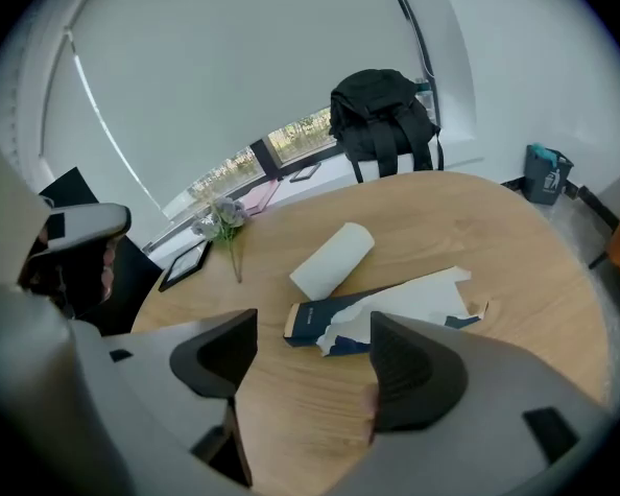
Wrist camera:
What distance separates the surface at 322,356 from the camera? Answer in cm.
13.3
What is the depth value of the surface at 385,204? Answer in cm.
23.8
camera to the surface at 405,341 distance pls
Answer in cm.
5.3
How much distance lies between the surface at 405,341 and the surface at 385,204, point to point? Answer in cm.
23.2
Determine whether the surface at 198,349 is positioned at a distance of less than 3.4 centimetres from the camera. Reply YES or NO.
NO
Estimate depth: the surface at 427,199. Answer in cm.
20.5
